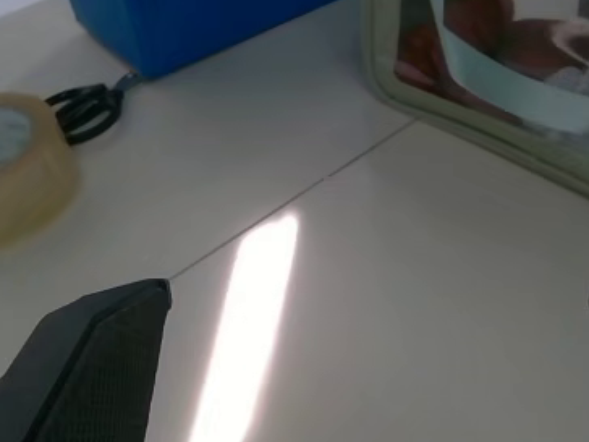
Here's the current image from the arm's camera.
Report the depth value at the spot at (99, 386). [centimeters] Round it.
7 cm.
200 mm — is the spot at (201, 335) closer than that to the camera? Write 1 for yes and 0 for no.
0
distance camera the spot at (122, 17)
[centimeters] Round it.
47 cm.
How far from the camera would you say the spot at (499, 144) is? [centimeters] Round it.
40 cm.
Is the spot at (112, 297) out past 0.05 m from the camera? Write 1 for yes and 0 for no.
1
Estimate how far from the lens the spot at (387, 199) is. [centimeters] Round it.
38 cm.
